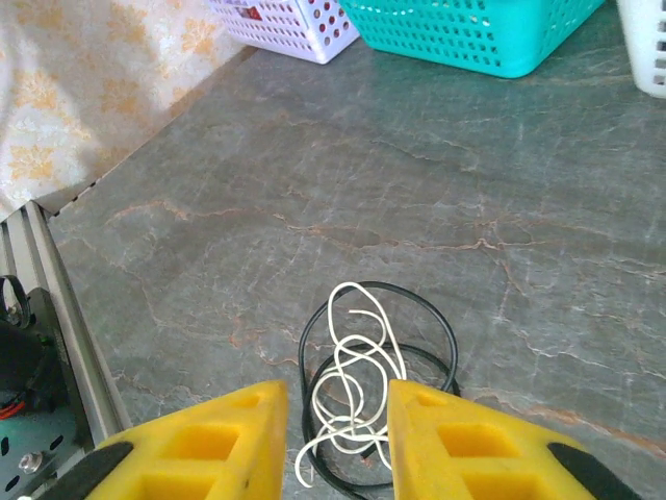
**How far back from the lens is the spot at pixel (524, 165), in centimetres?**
approx. 27.9 cm

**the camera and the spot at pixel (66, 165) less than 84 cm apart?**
yes

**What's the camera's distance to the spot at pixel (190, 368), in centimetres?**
approx. 28.2 cm

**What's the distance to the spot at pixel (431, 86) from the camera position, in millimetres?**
approx. 368 mm

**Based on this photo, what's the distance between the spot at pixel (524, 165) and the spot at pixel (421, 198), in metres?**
approx. 0.073 m

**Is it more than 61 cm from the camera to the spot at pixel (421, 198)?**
no

